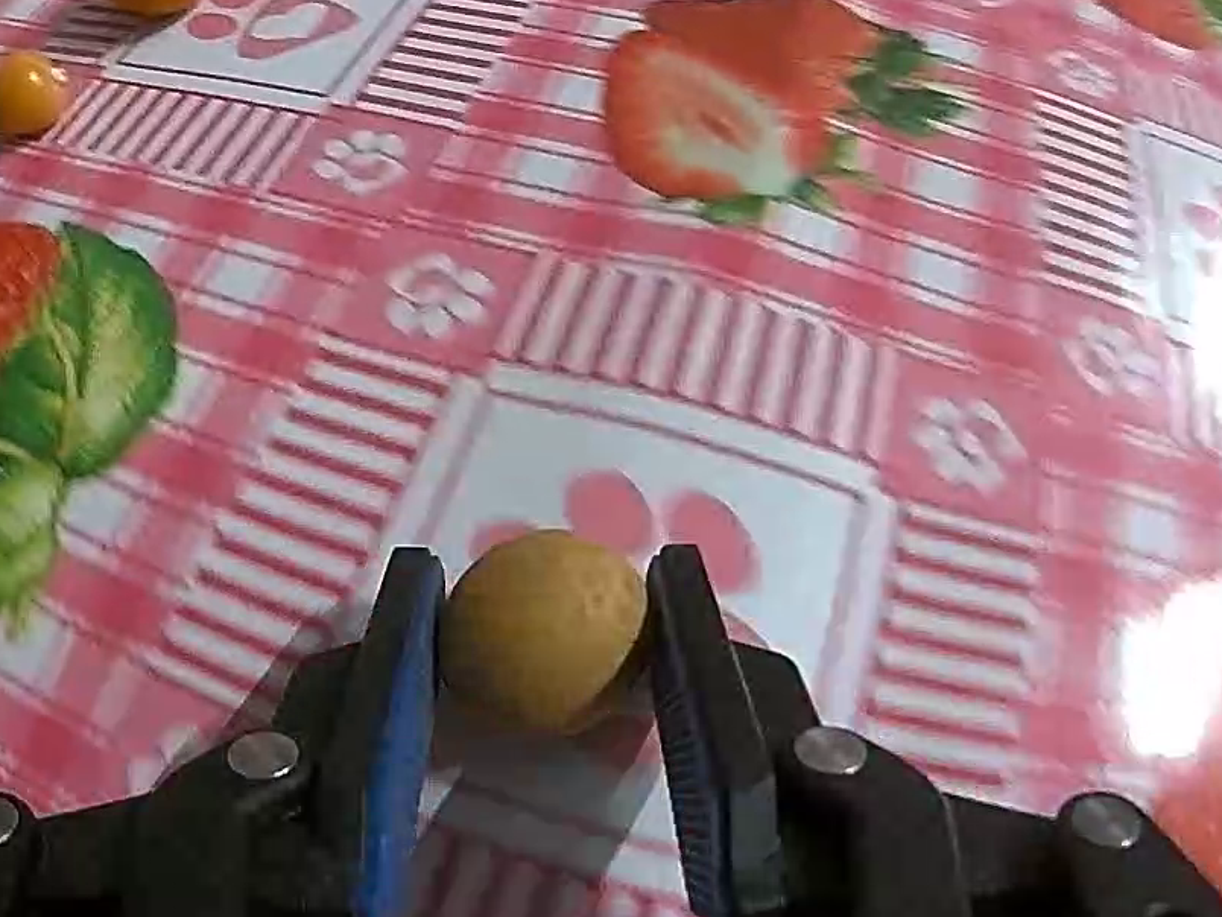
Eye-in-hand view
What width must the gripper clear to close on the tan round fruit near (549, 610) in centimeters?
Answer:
2.3 cm
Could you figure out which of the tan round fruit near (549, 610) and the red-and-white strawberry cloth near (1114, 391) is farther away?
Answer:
the red-and-white strawberry cloth
